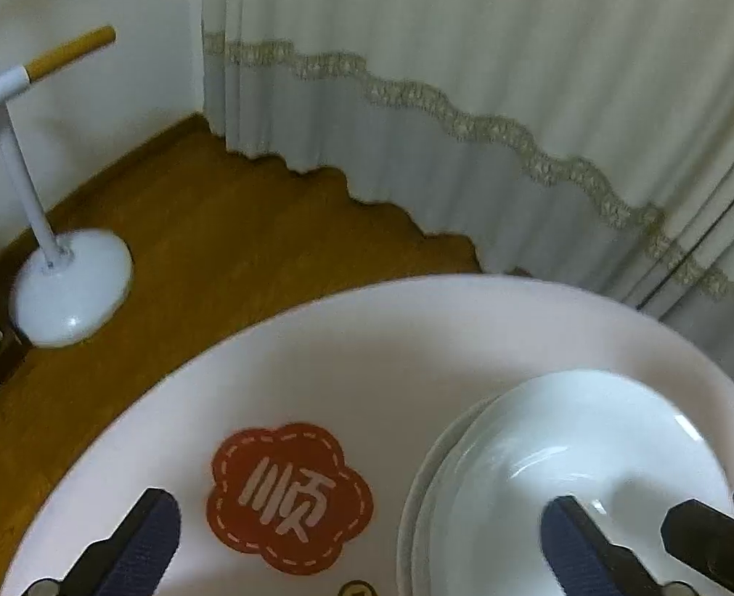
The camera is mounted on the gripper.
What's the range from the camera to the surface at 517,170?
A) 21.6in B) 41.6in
B
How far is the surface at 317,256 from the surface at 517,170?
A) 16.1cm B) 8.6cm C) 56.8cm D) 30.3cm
C
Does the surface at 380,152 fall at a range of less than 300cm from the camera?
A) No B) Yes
B
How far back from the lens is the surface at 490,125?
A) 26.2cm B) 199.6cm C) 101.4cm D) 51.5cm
C
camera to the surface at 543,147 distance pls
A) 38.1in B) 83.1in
A
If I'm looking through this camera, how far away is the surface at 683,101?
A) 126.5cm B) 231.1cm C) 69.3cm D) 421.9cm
C
